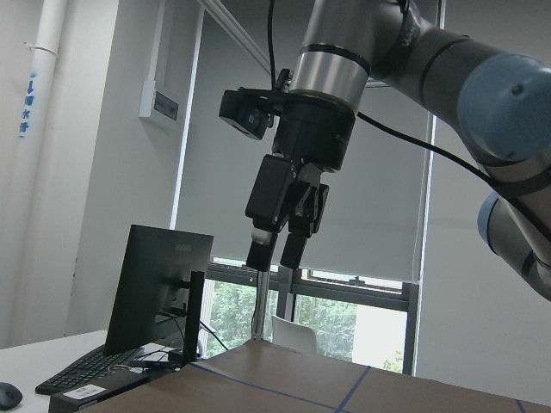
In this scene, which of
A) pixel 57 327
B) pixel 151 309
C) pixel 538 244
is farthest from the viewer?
pixel 57 327

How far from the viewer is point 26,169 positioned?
2237 mm

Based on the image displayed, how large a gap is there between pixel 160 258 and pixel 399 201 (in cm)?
173.2

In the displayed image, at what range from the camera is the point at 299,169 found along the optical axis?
38.3 centimetres

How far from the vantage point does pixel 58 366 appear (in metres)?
1.177

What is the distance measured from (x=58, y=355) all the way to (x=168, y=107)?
6.085 ft

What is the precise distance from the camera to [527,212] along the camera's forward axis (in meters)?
0.351

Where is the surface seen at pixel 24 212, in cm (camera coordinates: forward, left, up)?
(225.0, 141.7, -2.2)

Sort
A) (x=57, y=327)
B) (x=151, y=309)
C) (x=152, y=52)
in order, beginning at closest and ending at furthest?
(x=151, y=309) < (x=57, y=327) < (x=152, y=52)

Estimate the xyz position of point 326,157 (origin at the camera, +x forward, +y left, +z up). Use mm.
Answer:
(390, -50, 49)

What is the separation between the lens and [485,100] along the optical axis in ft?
1.027

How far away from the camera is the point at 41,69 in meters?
2.269

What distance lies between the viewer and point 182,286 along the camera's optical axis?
121.4cm

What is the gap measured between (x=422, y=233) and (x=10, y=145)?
2459mm

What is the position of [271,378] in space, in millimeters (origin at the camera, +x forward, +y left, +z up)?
(1014, 10, -432)

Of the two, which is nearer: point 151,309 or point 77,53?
point 151,309

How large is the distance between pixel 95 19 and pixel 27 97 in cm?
59.7

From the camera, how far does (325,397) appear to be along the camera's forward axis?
3.060 feet

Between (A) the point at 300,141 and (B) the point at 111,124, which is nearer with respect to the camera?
(A) the point at 300,141

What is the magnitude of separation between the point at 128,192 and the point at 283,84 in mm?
2258

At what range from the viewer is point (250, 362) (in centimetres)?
111.9

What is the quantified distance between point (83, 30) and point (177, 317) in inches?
77.68

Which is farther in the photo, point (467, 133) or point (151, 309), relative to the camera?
point (151, 309)
